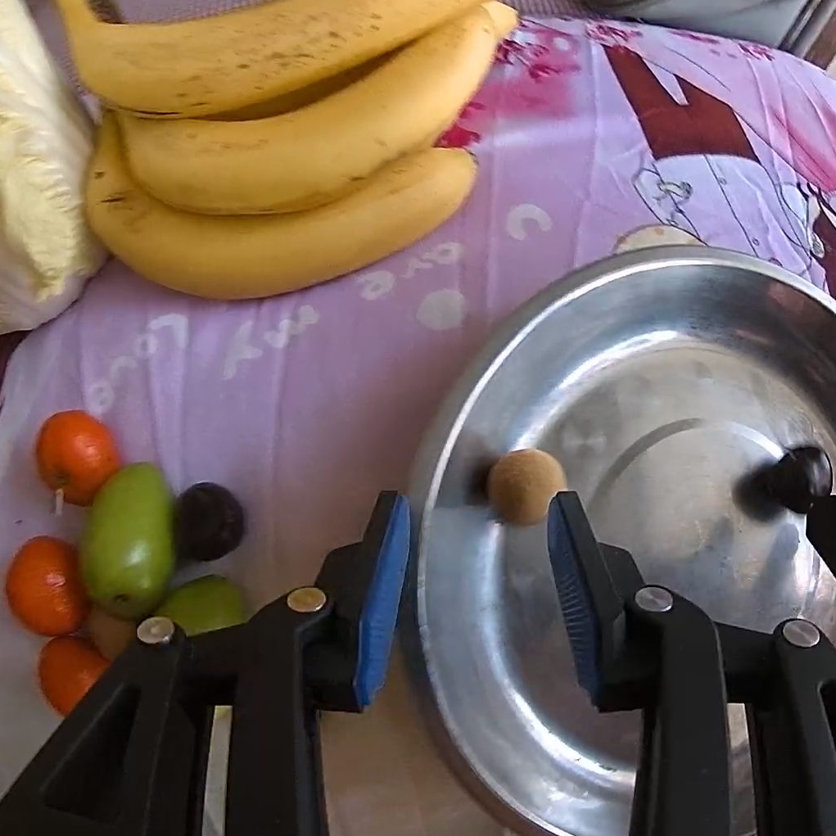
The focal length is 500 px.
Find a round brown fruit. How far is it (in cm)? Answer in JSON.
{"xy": [526, 485], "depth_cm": 15.7}
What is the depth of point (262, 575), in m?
0.157
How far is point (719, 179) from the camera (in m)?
0.240
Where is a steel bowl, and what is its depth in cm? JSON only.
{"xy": [641, 264], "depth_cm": 17.3}
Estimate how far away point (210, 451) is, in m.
0.170
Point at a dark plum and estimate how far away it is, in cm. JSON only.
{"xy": [797, 475], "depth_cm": 16.4}
